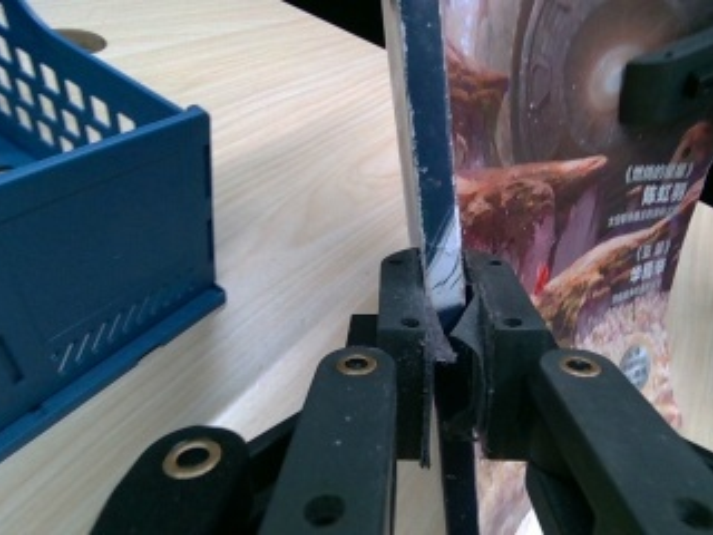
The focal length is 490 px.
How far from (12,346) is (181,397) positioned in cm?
6.0

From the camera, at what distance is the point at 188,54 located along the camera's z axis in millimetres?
415

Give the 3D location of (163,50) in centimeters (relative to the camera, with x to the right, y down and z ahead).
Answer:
(-15.8, -17.9, 41.3)

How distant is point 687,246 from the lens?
0.341 meters

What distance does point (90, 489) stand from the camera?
0.561 feet

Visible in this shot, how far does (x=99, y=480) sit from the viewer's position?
0.569ft

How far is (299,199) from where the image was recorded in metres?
0.303

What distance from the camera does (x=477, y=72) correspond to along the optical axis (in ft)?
0.427

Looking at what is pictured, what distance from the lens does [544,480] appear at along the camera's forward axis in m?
0.069

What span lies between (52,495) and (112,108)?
145 millimetres

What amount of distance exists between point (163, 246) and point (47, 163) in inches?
2.30

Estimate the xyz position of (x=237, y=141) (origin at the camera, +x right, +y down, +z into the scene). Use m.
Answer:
(-0.079, -0.085, 0.336)

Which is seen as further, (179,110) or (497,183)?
(179,110)

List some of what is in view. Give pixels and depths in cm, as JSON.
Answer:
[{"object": "magazine", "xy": [551, 190], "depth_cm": 15.9}]

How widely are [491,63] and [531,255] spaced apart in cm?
6.7

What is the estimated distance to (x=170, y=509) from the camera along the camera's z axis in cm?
5.1

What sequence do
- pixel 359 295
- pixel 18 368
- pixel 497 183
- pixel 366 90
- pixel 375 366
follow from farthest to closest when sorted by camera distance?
pixel 366 90 > pixel 359 295 > pixel 18 368 > pixel 497 183 > pixel 375 366

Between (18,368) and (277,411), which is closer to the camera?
(18,368)
